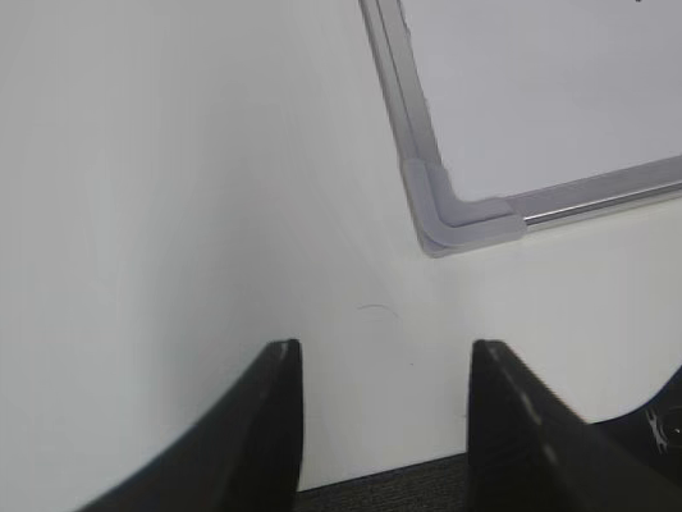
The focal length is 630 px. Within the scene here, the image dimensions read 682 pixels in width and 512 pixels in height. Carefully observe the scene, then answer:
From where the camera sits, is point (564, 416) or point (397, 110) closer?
point (564, 416)

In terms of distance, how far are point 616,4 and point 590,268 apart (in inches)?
5.29

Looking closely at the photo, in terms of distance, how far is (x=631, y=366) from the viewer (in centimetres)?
27.9

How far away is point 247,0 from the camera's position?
1.099 feet

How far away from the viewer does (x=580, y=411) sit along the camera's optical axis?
278mm

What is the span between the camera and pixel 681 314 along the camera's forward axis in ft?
0.92

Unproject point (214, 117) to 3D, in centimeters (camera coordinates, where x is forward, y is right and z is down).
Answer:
(32.5, -6.5, -7.2)

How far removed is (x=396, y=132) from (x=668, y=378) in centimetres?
16.6

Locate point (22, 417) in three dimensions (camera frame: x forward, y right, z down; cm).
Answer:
(30.7, -14.9, 7.5)

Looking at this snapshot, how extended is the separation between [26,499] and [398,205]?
0.22 metres

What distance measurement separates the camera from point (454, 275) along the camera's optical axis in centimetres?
29.5

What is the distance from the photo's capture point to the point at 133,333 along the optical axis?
0.31 metres

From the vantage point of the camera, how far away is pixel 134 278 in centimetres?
31.4

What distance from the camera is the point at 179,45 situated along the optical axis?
1.098 feet

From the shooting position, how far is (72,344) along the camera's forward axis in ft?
1.02

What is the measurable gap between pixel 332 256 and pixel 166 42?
0.487 feet

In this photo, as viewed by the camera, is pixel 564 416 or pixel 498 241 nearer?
pixel 564 416

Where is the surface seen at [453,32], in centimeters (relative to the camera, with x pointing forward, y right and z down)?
(31.4, 5.7, -11.4)

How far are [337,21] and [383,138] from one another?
0.07 metres

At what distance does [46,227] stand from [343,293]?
155 mm

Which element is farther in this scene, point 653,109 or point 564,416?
point 653,109
